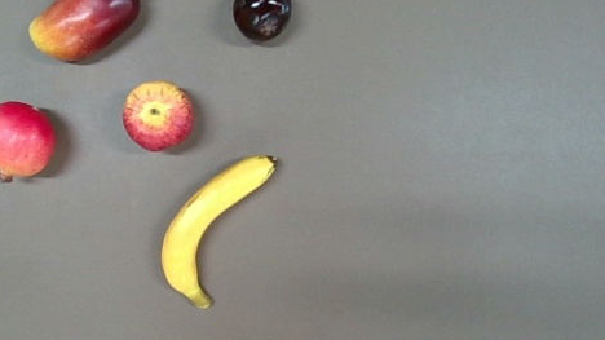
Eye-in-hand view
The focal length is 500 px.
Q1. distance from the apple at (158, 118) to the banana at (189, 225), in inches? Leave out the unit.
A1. 4.7

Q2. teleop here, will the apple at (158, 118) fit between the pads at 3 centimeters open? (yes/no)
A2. No

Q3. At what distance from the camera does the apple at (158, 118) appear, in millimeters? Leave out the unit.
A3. 511

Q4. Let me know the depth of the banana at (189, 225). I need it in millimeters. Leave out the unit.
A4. 551

